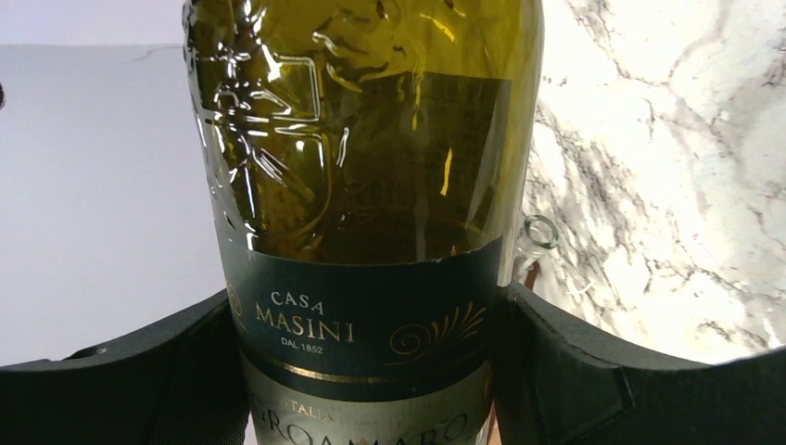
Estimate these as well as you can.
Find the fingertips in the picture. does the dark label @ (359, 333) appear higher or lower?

lower

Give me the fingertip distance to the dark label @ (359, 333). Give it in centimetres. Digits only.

7.1

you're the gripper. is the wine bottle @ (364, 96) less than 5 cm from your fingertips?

no

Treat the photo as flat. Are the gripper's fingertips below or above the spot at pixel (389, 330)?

above

